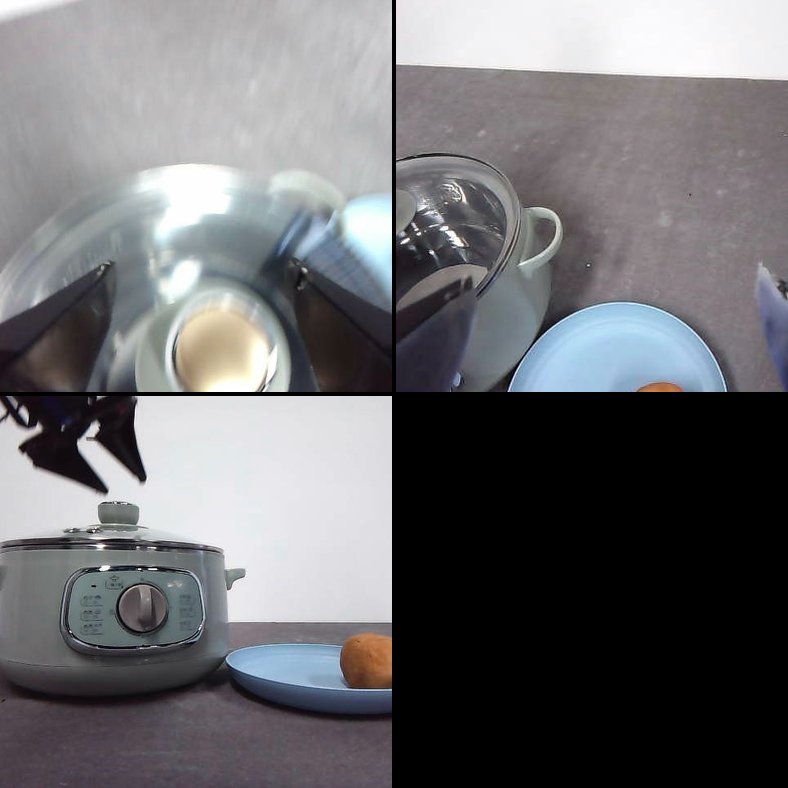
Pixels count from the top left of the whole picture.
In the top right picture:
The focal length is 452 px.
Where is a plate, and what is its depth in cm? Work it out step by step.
Location: (591, 362)
Edges: (514, 372), (722, 372)
Span in pixels = 722 - 514 = 208 px
Real span ≈ 19.3 cm
Depth = focal length × real span / span in pixels = 452 × 19.3 / 208 = 41.9 cm
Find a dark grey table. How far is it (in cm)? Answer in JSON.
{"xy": [742, 161], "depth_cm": 62.9}
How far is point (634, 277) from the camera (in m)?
0.520
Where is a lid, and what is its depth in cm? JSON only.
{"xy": [440, 232], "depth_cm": 52.2}
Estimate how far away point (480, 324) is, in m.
0.379
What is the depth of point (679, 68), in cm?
80.0
